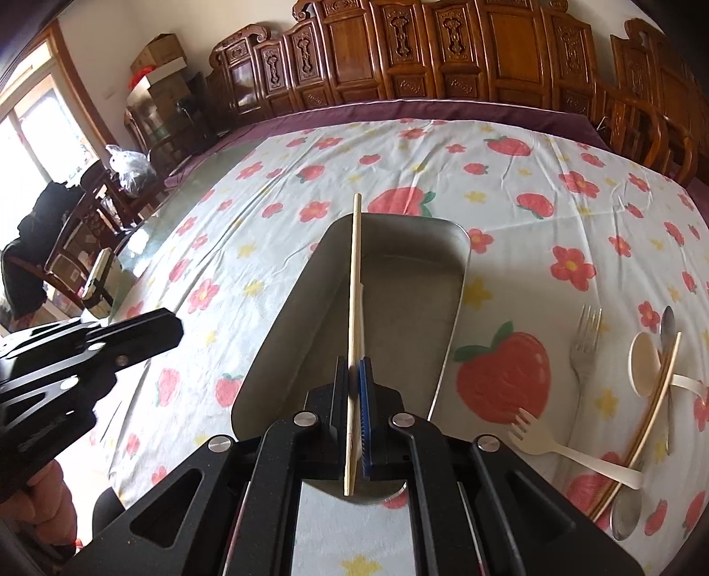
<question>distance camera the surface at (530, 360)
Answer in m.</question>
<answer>0.175 m.</answer>
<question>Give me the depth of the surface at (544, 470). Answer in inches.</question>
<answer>5.0 in.</answer>
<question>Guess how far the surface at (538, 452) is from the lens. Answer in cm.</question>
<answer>13.6 cm.</answer>
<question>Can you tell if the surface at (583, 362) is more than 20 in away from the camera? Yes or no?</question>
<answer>No.</answer>
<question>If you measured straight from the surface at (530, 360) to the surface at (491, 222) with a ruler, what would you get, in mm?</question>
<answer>159 mm.</answer>
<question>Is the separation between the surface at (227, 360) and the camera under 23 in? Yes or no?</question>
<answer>Yes.</answer>
